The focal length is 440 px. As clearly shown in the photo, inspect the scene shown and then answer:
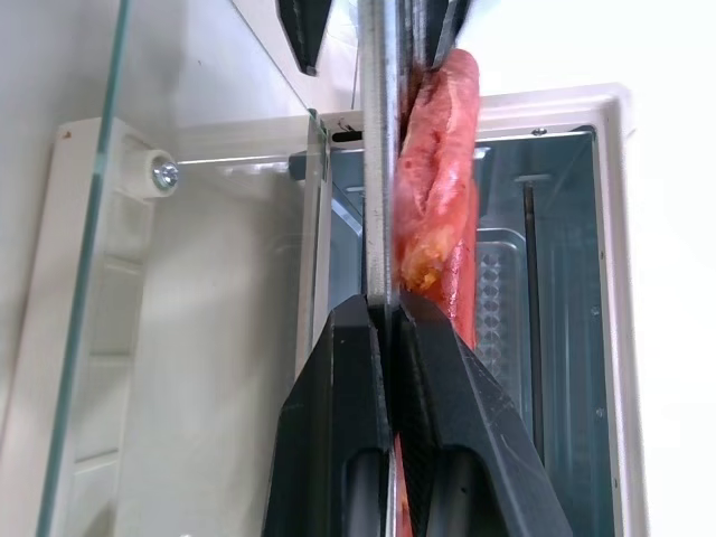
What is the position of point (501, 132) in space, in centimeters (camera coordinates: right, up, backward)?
(8.5, 7.7, -25.0)

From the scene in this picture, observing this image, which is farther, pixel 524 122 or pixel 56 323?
pixel 524 122

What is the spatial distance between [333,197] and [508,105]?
113 millimetres

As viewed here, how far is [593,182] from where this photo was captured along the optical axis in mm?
245

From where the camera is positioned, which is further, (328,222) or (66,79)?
(328,222)

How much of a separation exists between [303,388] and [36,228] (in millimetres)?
125

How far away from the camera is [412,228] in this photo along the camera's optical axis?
0.295ft

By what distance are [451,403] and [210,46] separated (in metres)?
0.265

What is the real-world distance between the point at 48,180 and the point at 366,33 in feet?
0.413

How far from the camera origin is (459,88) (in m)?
0.111

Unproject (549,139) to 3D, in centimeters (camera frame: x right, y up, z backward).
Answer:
(11.0, 7.2, -24.4)

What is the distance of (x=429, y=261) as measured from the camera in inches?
3.55

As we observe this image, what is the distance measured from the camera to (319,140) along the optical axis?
10.35 inches

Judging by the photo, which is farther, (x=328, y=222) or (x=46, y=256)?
(x=328, y=222)

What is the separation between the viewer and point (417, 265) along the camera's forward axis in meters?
0.090

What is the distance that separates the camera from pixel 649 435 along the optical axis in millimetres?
201

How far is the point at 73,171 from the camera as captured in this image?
15.6cm
